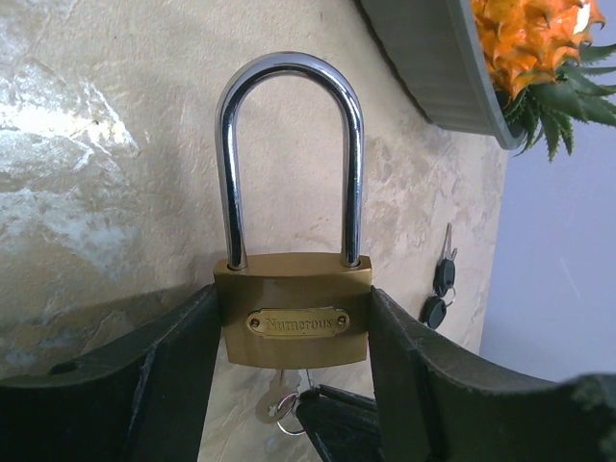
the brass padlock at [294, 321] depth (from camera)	13.8 centimeters.
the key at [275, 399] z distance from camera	19.9 centimeters.
